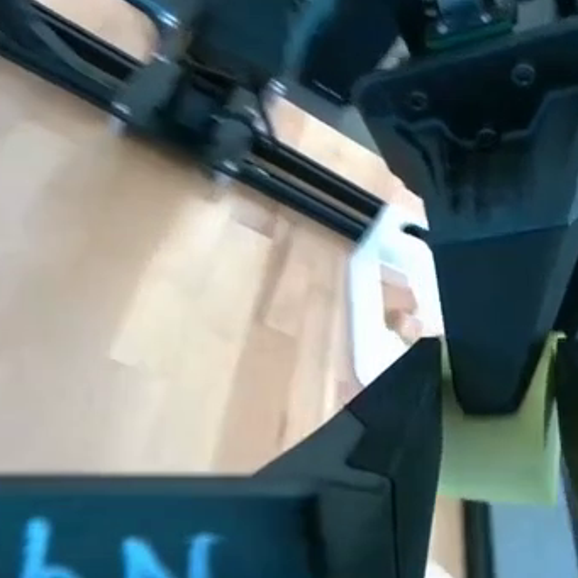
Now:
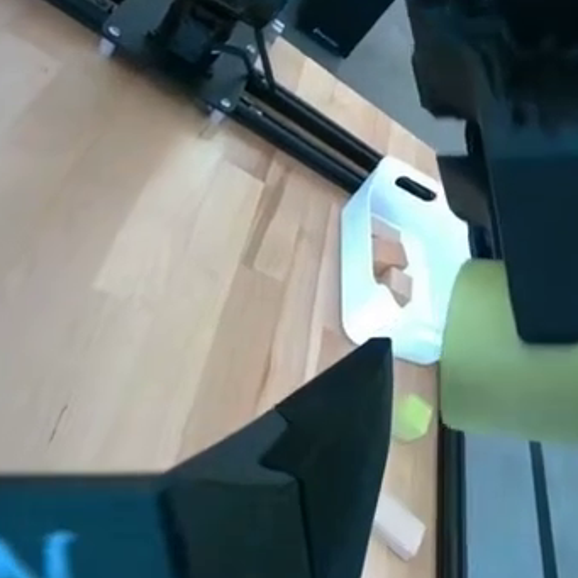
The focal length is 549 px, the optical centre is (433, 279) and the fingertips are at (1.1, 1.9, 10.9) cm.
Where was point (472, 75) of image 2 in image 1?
[418, 168]
